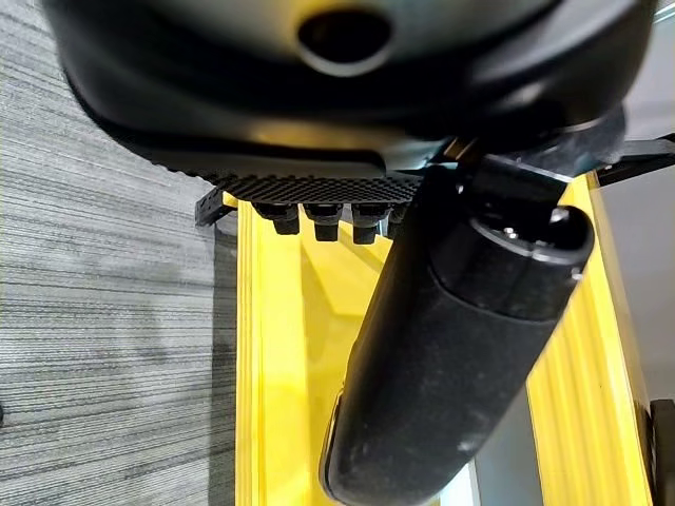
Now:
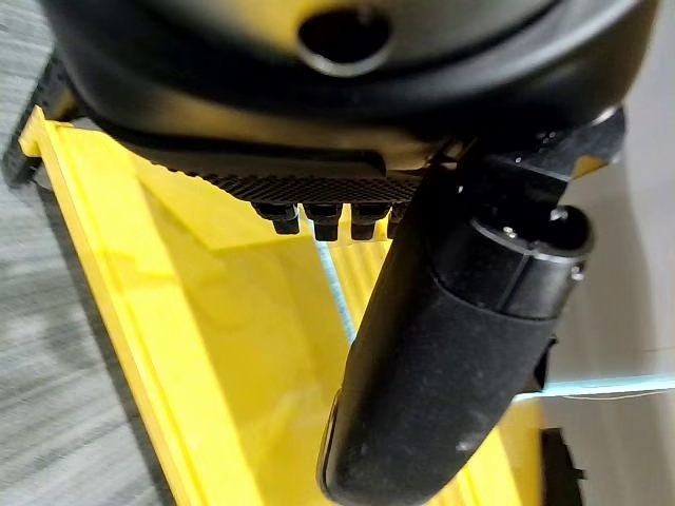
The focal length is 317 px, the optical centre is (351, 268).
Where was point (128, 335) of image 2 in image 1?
[256, 373]
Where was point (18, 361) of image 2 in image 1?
[150, 367]
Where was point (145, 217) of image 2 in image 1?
[296, 272]
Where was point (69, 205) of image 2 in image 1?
[249, 250]
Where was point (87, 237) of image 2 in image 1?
[254, 279]
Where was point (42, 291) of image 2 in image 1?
[189, 312]
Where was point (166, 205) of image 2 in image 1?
[313, 265]
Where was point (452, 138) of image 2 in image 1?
on the gripper
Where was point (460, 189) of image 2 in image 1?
on the gripper
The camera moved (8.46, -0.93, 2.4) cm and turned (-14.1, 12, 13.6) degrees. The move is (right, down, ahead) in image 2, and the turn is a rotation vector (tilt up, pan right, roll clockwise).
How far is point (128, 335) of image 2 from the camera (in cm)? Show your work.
Match in image 1: (256, 373)
Lens distortion: small
With the camera's turn undone = (256, 373) rotated by (14.1, -12, -13.6) degrees = (206, 324)
Parallax in x = 206 - 128 = 78 px
Pixels from centre = 206 - 351 = -145 px
Depth = (focal length * move right - pixels from centre * move ahead) / parallax = (317 * 8.46 - (-145) * 2.4) / 78 = (2681.82 - (-348)) / 78 = 3029.82 / 78 = 38.8 cm
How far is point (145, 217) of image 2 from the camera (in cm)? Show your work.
Match in image 1: (296, 272)
Lens distortion: small
With the camera's turn undone = (296, 272) rotated by (14.1, -12, -13.6) degrees = (215, 213)
Parallax in x = 215 - 145 = 70 px
Pixels from centre = 215 - 351 = -136 px
Depth = (focal length * move right - pixels from centre * move ahead) / parallax = (317 * 8.46 - (-136) * 2.4) / 70 = (2681.82 - (-326.4)) / 70 = 3008.22 / 70 = 43.0 cm
